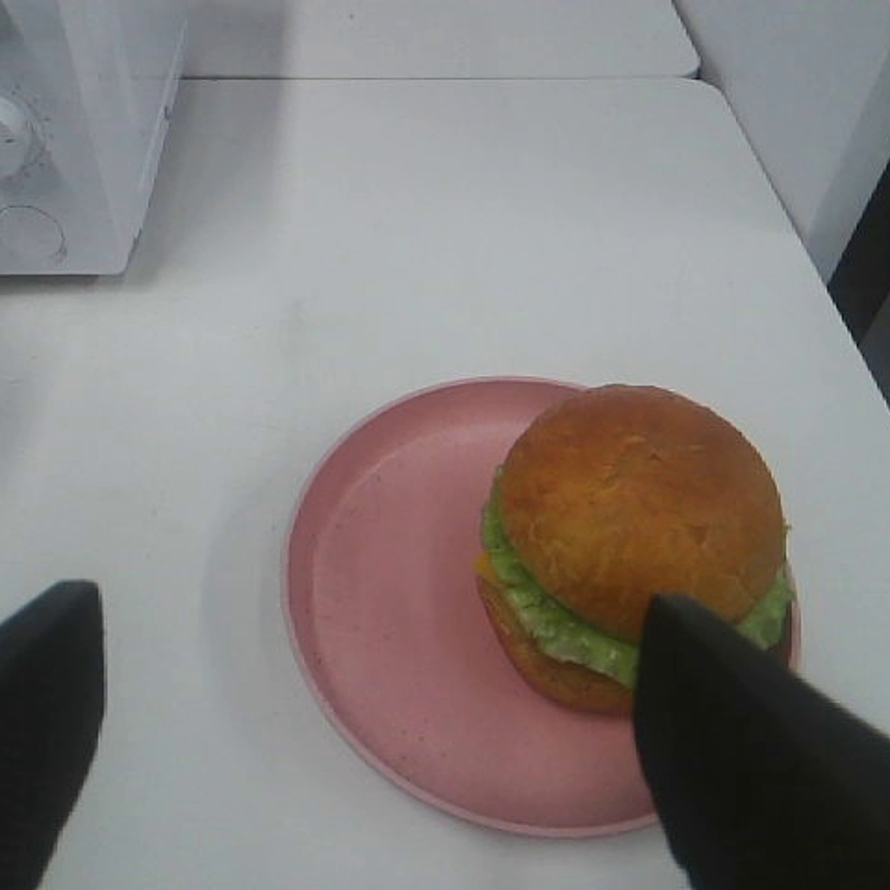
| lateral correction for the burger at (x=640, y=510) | right |
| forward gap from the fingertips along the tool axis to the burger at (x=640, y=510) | 7.0 in |
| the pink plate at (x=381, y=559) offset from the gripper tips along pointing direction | 10.1 in |
